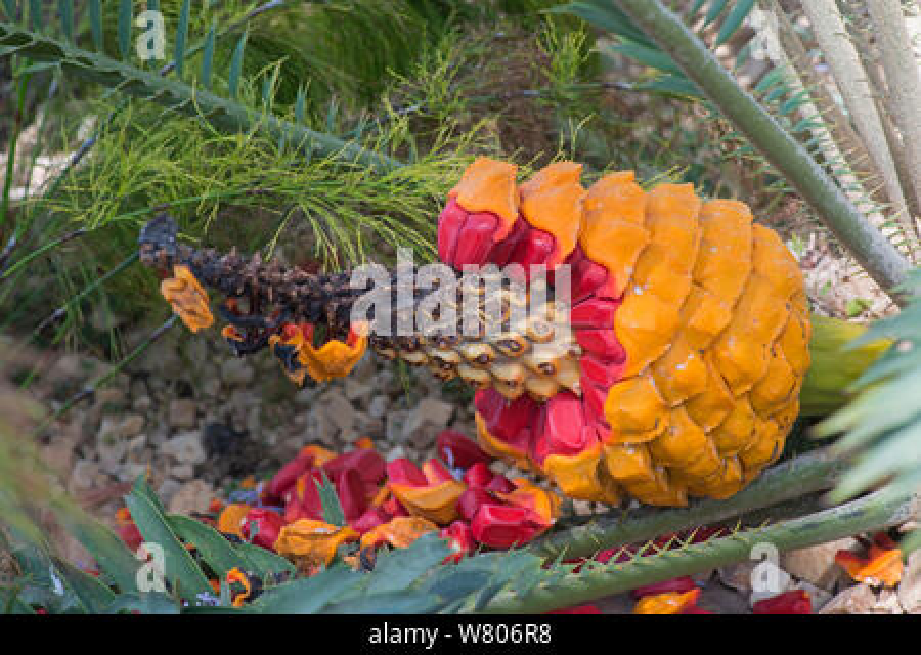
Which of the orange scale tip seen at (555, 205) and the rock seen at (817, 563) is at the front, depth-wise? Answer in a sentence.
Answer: That would be the orange scale tip.
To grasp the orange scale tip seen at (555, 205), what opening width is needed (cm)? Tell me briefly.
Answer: Maybe 3 cm.
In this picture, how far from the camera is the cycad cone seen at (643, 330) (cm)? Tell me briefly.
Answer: 79 cm from the camera.
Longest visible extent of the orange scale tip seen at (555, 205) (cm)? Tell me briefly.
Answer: Best guess, 5 cm.
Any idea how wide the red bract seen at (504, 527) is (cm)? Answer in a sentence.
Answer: I'd put it at 2 cm.
